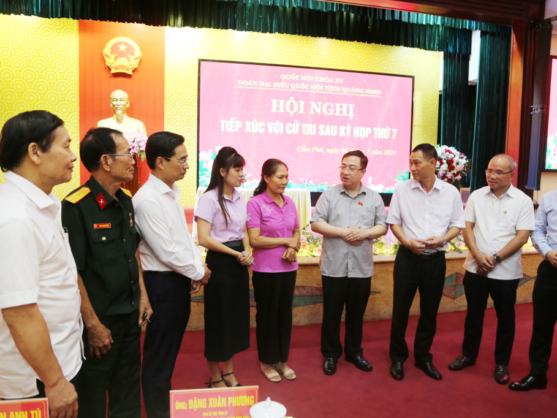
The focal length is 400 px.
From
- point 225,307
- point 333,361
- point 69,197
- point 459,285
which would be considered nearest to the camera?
point 69,197

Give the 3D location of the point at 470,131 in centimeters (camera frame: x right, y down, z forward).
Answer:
(387, -156, 791)

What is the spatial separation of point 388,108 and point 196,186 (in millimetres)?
3679

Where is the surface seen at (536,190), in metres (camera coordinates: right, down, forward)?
(3.89, -0.27, 5.92)

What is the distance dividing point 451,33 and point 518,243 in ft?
19.6

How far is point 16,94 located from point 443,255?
6.24 metres

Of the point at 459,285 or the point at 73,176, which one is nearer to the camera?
the point at 459,285

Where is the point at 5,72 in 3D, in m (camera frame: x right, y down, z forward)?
(-3.97, -1.99, 5.85)

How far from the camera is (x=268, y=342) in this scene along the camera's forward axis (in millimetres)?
2548

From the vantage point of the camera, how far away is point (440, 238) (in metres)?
2.56

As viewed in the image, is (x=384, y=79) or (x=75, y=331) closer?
(x=75, y=331)

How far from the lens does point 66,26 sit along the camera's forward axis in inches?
233

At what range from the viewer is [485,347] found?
10.2 feet

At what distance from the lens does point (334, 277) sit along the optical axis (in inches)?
106

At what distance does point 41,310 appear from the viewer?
3.66 feet

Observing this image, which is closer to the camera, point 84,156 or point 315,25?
point 84,156

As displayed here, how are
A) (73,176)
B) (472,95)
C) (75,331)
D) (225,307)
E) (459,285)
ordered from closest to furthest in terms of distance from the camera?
1. (75,331)
2. (225,307)
3. (459,285)
4. (73,176)
5. (472,95)

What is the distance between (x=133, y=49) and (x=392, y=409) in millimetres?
5934

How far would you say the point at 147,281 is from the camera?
1864 mm

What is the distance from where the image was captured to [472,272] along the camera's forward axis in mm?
2725

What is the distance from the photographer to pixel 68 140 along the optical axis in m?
1.17

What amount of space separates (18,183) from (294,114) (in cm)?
599

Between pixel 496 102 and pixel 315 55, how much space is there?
315cm
